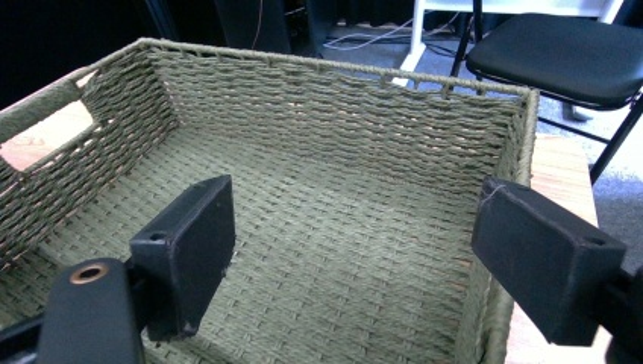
1. Depth check: which is nearer the camera, the point at (288, 226) or the point at (352, 319)?
point at (352, 319)
2. How far off is the point at (288, 313) from whoever took this picture? [centimeters]
24.8
3. Q: distance between the point at (352, 319) and the point at (37, 178)? [centimeters]
30.6
